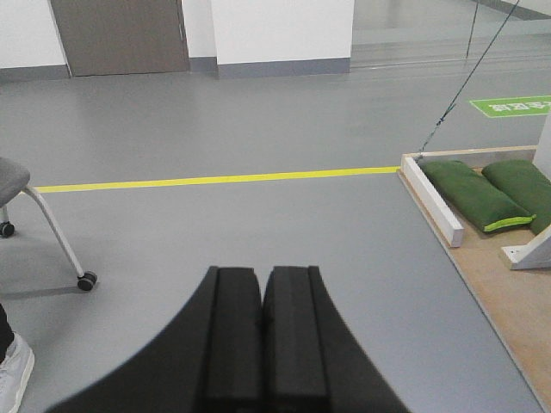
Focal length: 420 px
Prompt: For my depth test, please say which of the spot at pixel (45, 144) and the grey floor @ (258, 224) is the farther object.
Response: the spot at pixel (45, 144)

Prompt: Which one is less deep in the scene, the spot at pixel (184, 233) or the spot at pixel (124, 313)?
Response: the spot at pixel (124, 313)

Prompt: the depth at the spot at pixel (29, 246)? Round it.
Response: approx. 5 ft

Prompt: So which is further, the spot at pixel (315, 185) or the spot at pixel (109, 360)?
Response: the spot at pixel (315, 185)

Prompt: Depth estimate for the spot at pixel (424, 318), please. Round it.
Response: approx. 4 ft

